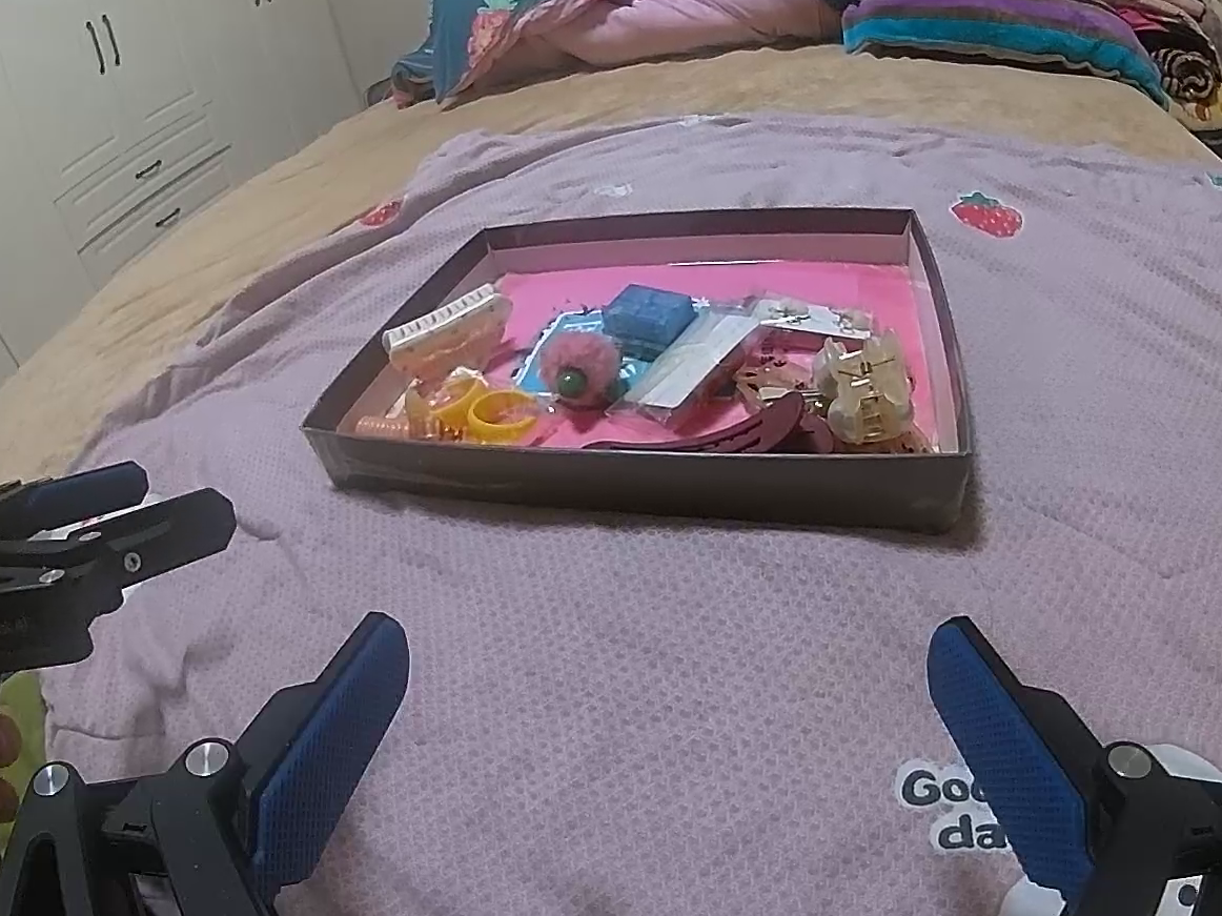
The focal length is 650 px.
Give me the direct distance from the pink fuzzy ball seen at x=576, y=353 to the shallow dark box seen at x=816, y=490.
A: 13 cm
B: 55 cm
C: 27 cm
A
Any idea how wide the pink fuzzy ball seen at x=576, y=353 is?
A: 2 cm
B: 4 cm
B
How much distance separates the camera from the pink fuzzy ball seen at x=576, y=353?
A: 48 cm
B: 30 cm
B
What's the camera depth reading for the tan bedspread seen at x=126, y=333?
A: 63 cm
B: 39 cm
A
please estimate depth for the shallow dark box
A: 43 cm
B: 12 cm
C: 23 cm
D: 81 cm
C
